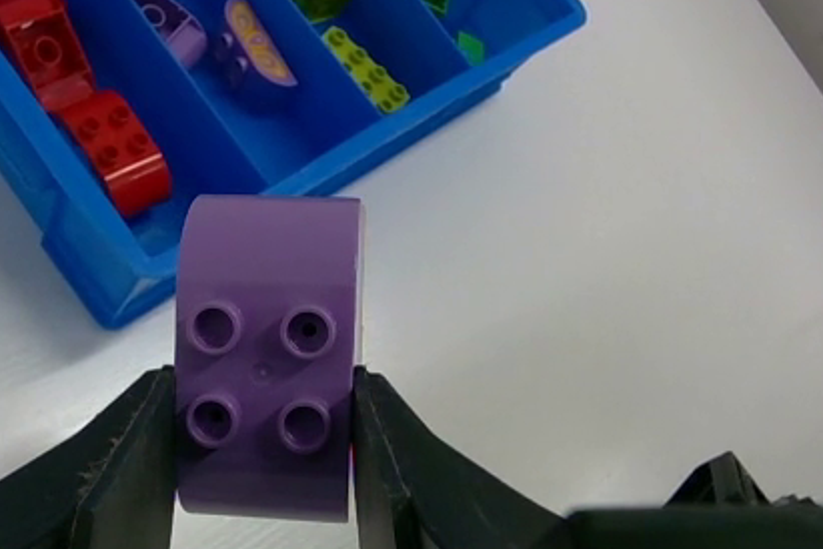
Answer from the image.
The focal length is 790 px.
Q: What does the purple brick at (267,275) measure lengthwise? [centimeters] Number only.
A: 5.8
